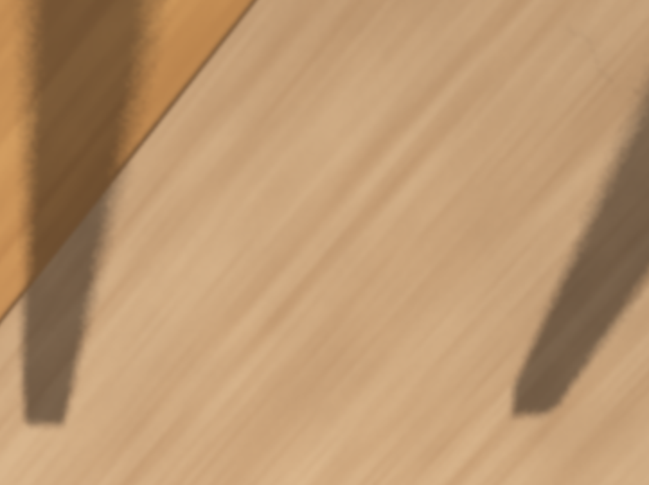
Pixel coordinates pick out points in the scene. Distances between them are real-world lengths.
Q1. What's the distance between the spot at pixel <583, 189> and the spot at pixel <29, 13>?
A1. around 8.3 cm

Q2. what depth is the spot at pixel <29, 13> at
A2. around 12.8 cm

Q3. From the camera, how far is the spot at pixel <213, 423>?
A3. around 14.2 cm

Q4. How far into the scene is the spot at pixel <112, 473>, counting from the camera?
A4. around 14.3 cm

